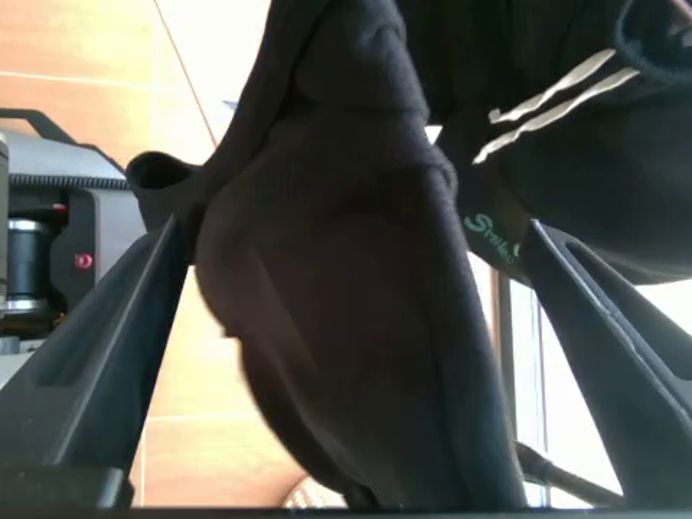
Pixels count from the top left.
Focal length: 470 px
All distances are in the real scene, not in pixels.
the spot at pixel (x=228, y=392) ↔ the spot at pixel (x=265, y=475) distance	221mm
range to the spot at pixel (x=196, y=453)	1097mm
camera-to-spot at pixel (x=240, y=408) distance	1129mm
